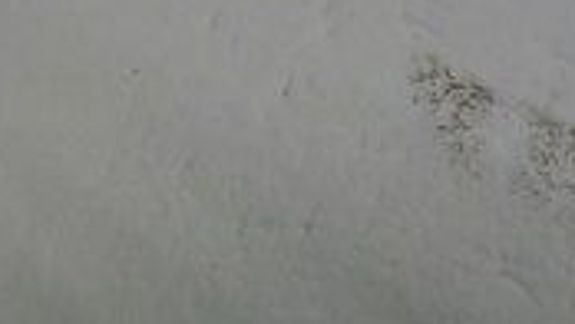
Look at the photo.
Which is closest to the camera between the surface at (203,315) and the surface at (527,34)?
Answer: I'd say the surface at (203,315).
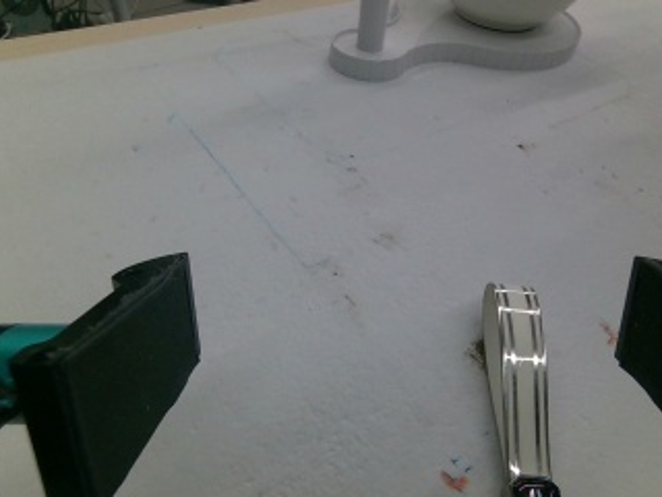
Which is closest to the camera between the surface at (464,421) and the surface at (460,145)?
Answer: I'd say the surface at (464,421).
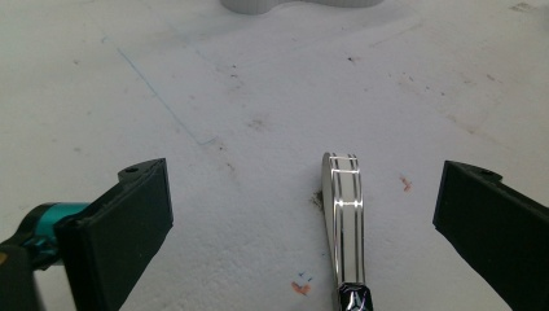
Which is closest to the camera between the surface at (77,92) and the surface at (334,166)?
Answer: I'd say the surface at (334,166).
